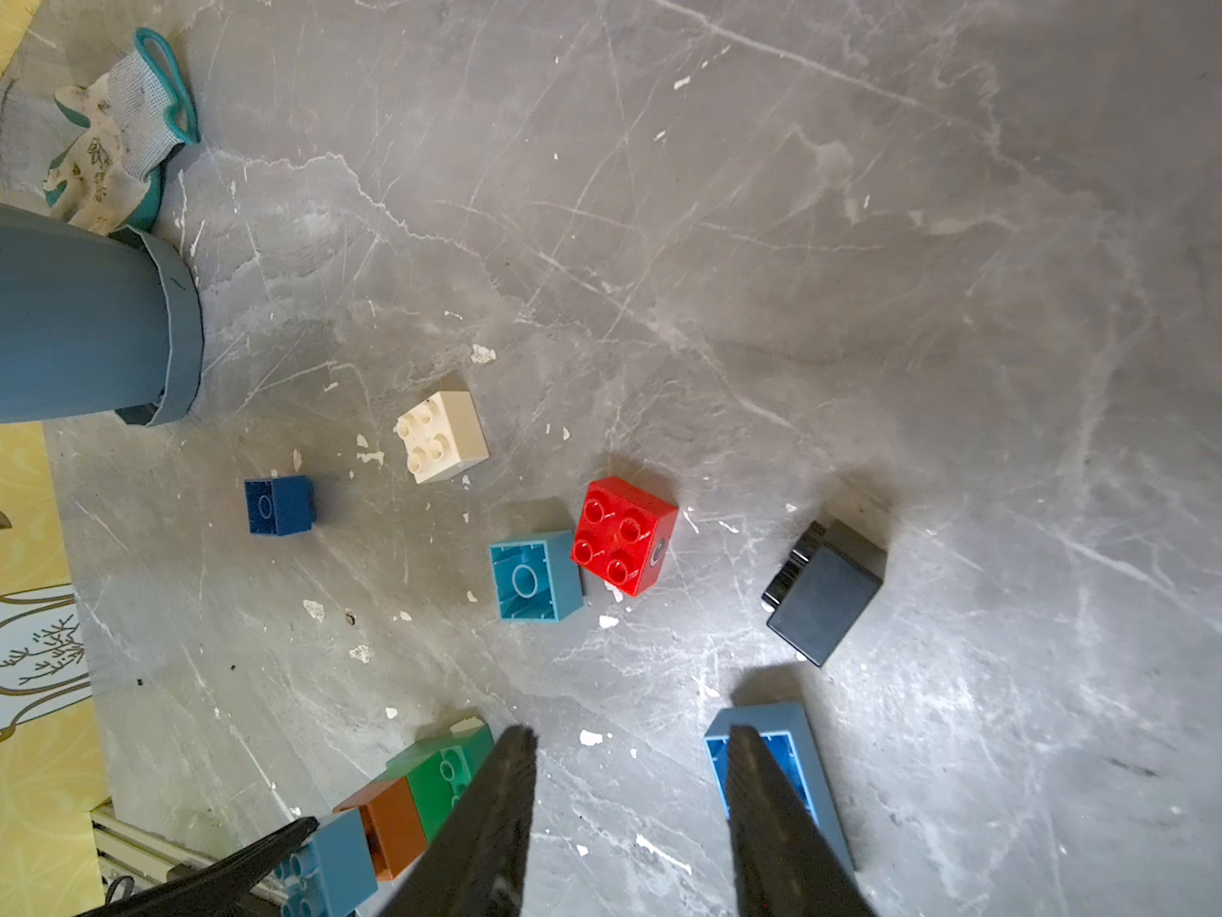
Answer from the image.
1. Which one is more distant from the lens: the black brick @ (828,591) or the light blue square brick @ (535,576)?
The light blue square brick
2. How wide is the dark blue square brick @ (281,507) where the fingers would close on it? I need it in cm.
4.2 centimetres
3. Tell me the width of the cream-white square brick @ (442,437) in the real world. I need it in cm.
3.7 centimetres
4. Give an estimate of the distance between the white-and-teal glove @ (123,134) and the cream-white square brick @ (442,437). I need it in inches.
13.9 inches
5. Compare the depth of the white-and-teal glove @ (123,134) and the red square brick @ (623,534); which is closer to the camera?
The red square brick
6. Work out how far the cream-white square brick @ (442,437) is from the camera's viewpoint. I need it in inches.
9.2 inches
